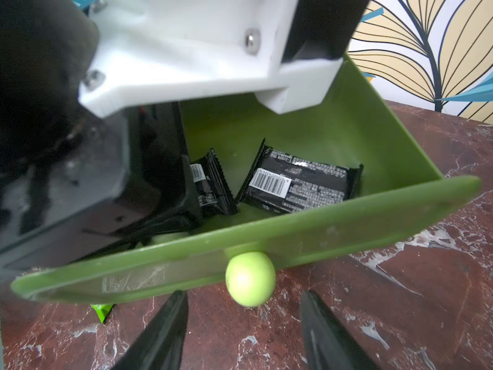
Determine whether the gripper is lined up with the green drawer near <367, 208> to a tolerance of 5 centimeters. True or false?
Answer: False.
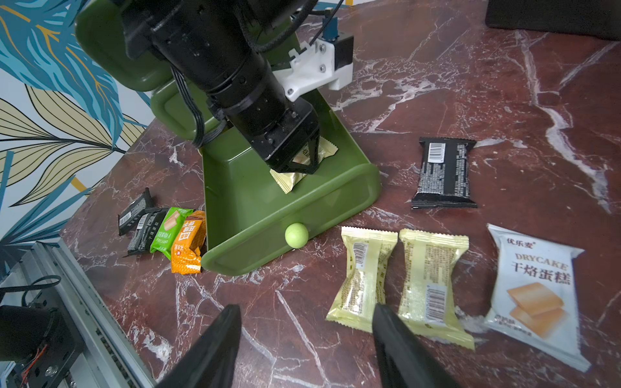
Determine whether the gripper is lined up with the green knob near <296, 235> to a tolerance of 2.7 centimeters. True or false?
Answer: False.
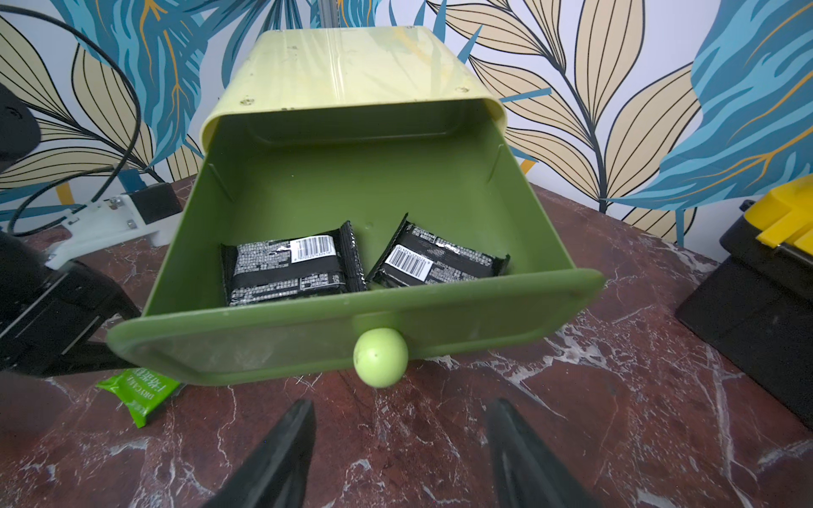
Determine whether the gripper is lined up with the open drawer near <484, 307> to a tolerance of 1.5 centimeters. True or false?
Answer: False.
